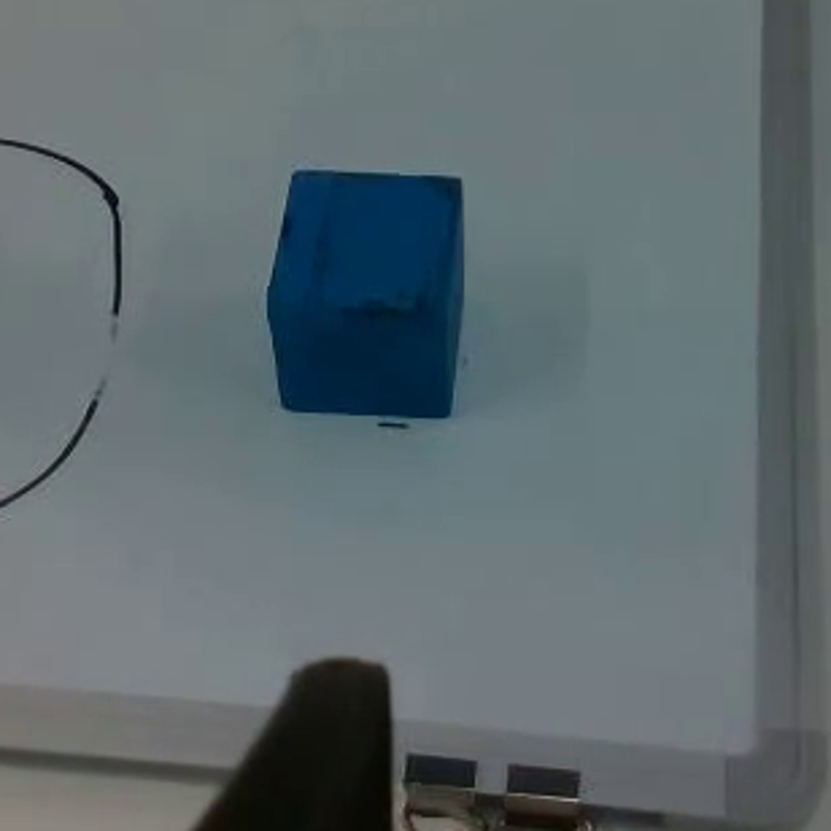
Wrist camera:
Q1. Centring the whiteboard located at (681,179) horizontally in the frame: does it need to travel right or left?
A1. Left

Q2. What 3D move in camera directions (left/right, up/down, forward/back) takes the whiteboard located at (681,179) to the position of the blue cube located at (368,292)?
A2. 9.7 centimetres left, then 4.0 centimetres down, then 9.6 centimetres back

Q3. Is the 2 centimetres opening of the gripper too small for the blue cube located at (368,292)? Return a boolean.
A3. True

